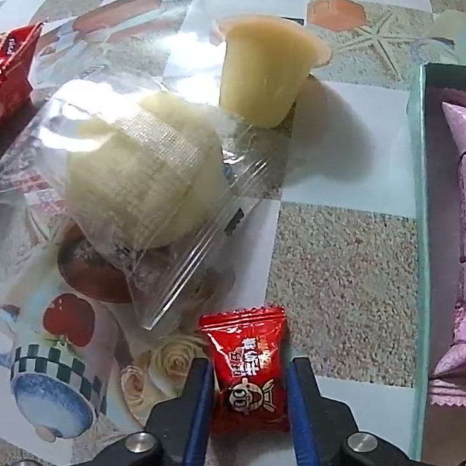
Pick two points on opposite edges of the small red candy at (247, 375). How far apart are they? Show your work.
Physical size ≈ 4.1 cm
Endpoints: (242, 308), (252, 430)
Apparent size = √((252 − 242)² + (430 − 308)²) = 122 px
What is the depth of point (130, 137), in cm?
11.8
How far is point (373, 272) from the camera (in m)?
0.134
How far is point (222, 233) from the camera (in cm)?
14.1
